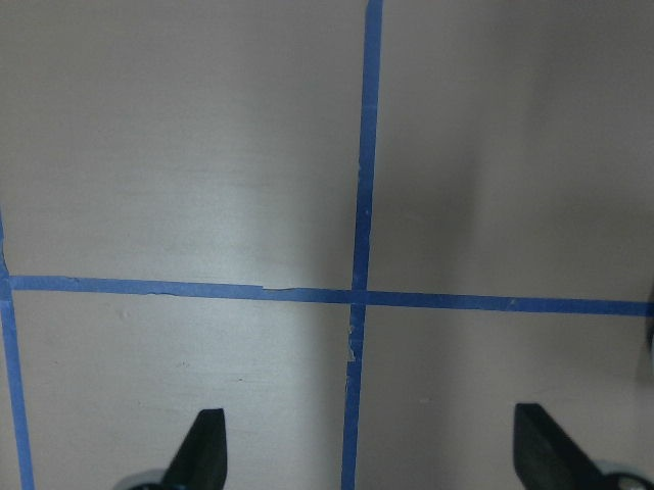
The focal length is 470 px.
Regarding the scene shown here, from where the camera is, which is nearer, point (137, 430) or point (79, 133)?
point (79, 133)

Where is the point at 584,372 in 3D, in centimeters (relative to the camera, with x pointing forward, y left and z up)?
(32.2, -17.3, -8.5)

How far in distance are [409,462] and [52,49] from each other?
36.1 centimetres

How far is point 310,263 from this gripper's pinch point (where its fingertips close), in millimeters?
160

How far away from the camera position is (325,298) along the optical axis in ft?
1.03

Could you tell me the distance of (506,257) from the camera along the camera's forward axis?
0.31 m

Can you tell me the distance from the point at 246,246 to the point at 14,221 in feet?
0.50

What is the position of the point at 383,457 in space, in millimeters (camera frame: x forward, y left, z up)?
(342, -39, -152)

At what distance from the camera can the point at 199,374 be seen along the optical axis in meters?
0.33

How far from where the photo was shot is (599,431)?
0.33 meters

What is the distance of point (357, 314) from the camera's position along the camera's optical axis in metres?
0.32

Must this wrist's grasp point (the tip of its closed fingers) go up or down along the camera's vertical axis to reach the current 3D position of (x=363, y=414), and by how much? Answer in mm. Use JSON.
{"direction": "down", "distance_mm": 61}

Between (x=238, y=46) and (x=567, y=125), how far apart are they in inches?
8.03

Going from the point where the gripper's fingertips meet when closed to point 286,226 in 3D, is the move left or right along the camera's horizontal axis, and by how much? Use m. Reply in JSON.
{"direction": "left", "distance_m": 0.040}

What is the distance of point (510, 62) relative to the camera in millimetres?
281

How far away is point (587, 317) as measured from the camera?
12.35 inches

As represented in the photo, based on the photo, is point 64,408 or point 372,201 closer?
point 372,201

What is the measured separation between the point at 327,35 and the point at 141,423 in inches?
11.47

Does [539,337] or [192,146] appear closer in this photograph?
[192,146]

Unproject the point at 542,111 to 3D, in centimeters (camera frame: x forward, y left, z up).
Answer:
(28.6, -12.8, 8.2)

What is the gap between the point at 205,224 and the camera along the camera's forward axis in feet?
1.01

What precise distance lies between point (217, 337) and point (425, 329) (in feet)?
0.46

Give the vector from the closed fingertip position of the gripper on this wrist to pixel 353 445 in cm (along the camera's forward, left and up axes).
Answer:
(18.0, -0.4, -8.5)

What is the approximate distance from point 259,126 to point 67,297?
0.17 m

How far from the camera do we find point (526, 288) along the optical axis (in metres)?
0.31
